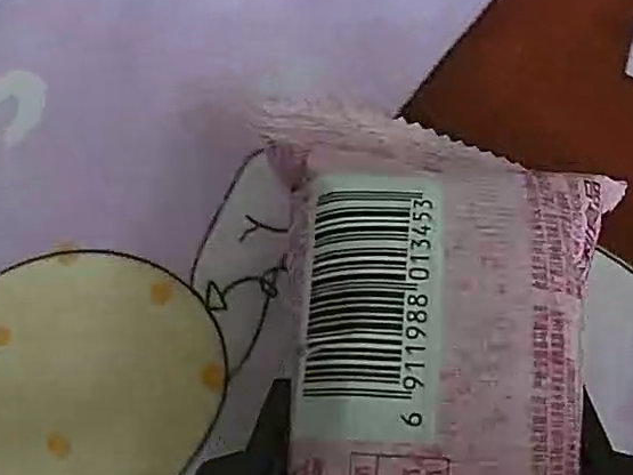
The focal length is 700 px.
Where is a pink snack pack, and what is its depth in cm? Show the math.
Location: (439, 263)
Edge pixels: (292, 422), (579, 426)
Size in the image = √((579 − 292)² + (426 − 422)²) = 287 px
Actual size ≈ 3.9 cm
Distance = focal length × actual size ÷ size in the image = 700 × 3.9 ÷ 287 = 9.5 cm
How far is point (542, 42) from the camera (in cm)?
15.9
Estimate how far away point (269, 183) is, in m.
0.139
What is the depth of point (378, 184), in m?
0.102
